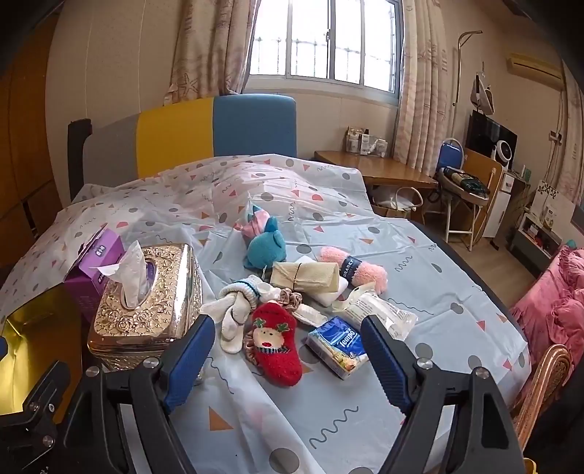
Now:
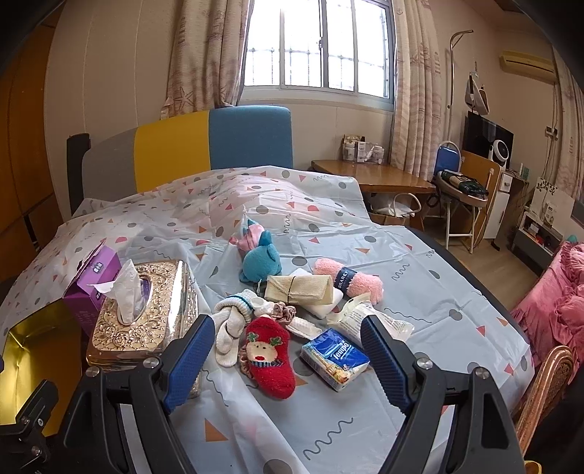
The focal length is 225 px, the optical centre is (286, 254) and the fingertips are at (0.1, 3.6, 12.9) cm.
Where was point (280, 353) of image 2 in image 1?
[287, 340]
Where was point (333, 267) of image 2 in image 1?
[338, 256]
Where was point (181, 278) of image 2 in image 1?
[187, 261]
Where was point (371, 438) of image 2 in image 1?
[375, 426]
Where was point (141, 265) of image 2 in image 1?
[146, 248]
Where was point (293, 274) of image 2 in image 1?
[299, 261]
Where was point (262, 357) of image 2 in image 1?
[269, 344]
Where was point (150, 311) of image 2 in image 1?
[156, 294]
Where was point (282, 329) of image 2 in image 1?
[289, 316]
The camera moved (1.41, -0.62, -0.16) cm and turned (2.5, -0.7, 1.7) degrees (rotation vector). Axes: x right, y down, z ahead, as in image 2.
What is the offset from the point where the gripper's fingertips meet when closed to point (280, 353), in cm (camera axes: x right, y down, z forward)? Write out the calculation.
In image 1: (287, 340)
Lens distortion: small
Without the rotation = (287, 340) rotated by (-2.5, 0.7, -1.7) degrees = (293, 351)
Disparity in x = 293 - 280 = 13 px
Pixels from centre = 293 - 286 = 7 px
Depth = (focal length · move right - pixels from centre · move ahead) / disparity = (225 · 1.41 - 7 · (-0.16)) / 13 = (317.25 - (-1.12)) / 13 = 318.37 / 13 = 24.5 cm
Right of the camera ≈ -0.7 cm
Down from the camera ≈ 11.6 cm
From the fingertips = (right, down, depth) - fingertips = (-0.7, 11.6, 24.5) - (0.1, 3.6, 12.9) = (-0.8, 8.0, 11.6) cm
Would the fingertips close on that exact spot? no
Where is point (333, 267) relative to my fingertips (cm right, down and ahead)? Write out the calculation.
In image 1: (338, 256)
Lens distortion: small
Without the rotation = (338, 256) rotated by (-2.5, 0.7, -1.7) degrees = (341, 264)
Disparity in x = 341 - 333 = 8 px, too small to triangulate
Depth ≈ 38.3 cm
Right of the camera = (x - centre x) · depth / focal length = (333 - 286) · 38.3 / 225 = 8.0 cm
Down from the camera = (y - centre y) · depth / focal length = (267 - 254) · 38.3 / 225 = 2.2 cm
From the fingertips = (right, down, depth) - fingertips = (8.0, 2.2, 38.3) - (0.1, 3.6, 12.9) = (7.9, -1.4, 25.4) cm
Would the fingertips close on that exact spot? no
